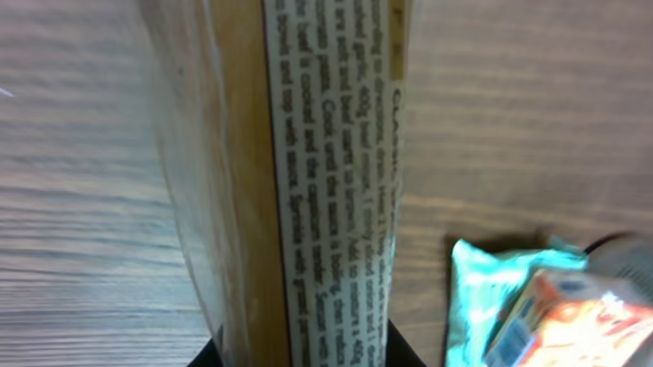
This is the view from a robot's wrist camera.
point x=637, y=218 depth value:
0.235 m
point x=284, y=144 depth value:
0.053 m
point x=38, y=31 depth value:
0.125 m
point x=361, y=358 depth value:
0.062 m
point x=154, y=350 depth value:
0.194 m
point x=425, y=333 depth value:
0.235 m
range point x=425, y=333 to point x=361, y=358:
0.193 m
